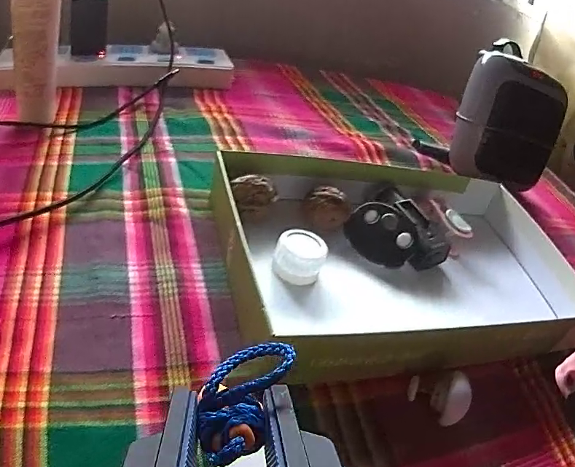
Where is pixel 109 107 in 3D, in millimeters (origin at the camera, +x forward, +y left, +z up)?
(375, 157, 118)

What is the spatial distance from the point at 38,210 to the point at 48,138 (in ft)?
0.354

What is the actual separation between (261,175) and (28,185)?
0.153 metres

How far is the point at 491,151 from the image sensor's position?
0.398m

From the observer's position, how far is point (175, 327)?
0.201m

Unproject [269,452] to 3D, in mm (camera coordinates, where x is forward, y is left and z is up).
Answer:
(96, 3, -51)

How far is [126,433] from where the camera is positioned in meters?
0.154

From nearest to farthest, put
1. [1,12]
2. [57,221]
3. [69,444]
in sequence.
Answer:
[69,444] → [57,221] → [1,12]

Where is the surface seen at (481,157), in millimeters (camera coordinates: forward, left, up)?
(401, -187, 76)

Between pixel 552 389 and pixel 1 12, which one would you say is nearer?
pixel 552 389

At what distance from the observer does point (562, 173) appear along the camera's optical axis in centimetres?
81.1

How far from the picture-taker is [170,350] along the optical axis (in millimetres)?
191

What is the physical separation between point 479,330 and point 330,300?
0.267ft

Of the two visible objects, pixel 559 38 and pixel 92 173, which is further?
pixel 559 38

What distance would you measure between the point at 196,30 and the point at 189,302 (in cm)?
50.0

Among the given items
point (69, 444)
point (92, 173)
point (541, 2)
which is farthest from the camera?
point (541, 2)

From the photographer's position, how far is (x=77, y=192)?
26.3 centimetres

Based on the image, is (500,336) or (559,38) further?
(559,38)

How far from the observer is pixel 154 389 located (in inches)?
6.84

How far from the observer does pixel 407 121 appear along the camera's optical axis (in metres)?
0.525

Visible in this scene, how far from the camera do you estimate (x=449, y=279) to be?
0.284 metres

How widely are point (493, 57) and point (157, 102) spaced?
1.043 ft
